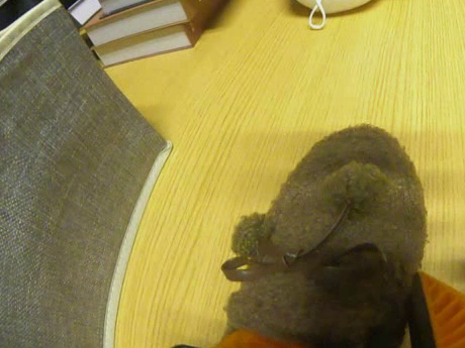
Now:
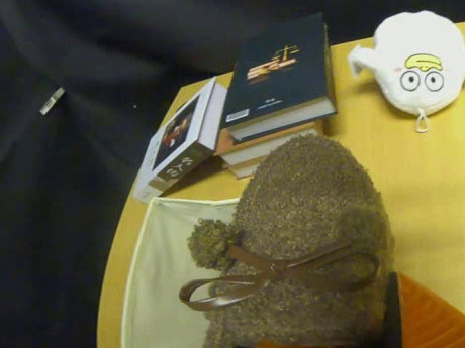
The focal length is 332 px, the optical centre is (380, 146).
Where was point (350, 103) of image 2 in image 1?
[252, 0]
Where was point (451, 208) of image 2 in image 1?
[303, 123]
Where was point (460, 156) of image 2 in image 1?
[349, 63]
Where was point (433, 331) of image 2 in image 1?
on the gripper
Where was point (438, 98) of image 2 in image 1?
out of view
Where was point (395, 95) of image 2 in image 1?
out of view
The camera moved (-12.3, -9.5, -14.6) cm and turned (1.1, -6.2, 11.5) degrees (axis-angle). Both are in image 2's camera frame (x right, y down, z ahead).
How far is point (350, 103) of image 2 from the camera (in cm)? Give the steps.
In image 1: (252, 0)
Lens distortion: too large to triangulate
Depth ≈ 57.1 cm
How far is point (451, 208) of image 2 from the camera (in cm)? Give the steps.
In image 1: (303, 123)
Lens distortion: too large to triangulate
Depth ≈ 40.4 cm
